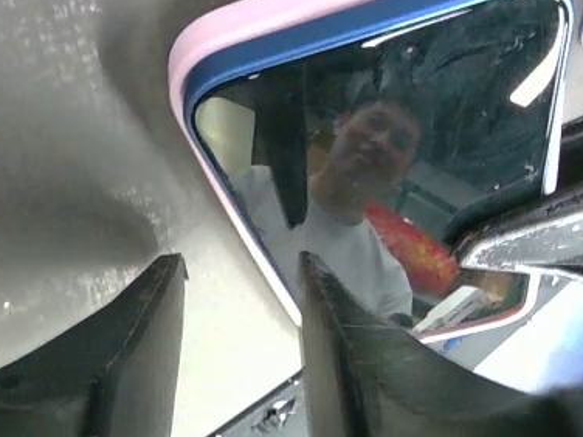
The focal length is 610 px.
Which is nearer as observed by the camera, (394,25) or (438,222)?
(394,25)

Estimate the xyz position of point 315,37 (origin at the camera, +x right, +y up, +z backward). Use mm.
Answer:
(4, 31, -102)

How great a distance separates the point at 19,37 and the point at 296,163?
0.058 m

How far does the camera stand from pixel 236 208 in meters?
0.132

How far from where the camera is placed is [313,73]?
0.349ft

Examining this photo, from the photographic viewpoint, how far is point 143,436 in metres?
0.096

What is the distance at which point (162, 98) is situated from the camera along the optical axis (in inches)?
4.94

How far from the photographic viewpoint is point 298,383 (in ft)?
0.794

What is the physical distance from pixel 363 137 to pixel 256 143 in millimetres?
23

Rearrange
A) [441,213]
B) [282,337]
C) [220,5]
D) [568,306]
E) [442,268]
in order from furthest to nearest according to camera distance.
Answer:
[568,306]
[282,337]
[442,268]
[441,213]
[220,5]

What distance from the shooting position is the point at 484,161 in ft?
0.456

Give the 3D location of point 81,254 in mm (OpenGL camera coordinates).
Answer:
(-47, -8, -132)

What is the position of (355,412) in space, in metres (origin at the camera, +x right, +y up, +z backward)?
(0.008, -0.024, -0.076)

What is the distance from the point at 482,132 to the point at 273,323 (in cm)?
10.3

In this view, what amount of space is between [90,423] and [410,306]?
130 mm

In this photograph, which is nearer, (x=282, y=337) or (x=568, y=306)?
(x=282, y=337)

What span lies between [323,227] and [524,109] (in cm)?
5.0

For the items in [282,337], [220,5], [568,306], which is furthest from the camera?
[568,306]

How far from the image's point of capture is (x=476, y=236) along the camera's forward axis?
16.2 centimetres

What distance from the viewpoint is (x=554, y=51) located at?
0.114 meters

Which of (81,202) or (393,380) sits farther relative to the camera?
(81,202)

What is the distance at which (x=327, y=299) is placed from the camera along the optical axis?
4.38 inches

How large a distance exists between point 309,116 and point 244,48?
1.9 centimetres
